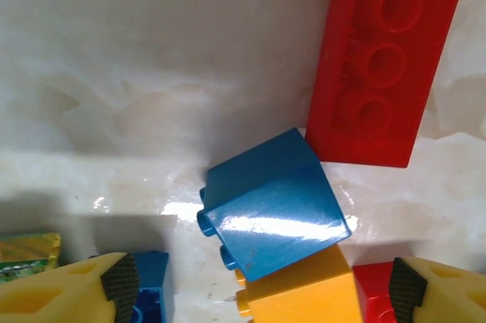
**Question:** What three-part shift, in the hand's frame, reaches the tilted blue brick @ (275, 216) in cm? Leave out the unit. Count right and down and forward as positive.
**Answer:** 0.3, -1.0, 1.3

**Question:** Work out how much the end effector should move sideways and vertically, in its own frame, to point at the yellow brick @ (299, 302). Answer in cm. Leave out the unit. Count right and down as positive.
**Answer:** 1.3, 2.7

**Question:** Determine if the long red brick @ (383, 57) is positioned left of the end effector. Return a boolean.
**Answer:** False

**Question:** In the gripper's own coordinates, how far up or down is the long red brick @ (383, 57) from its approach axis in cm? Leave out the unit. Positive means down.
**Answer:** -5.4

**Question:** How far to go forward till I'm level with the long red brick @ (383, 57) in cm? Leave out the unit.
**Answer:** 3.0

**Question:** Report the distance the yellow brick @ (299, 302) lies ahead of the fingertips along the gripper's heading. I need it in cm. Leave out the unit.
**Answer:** 1.1

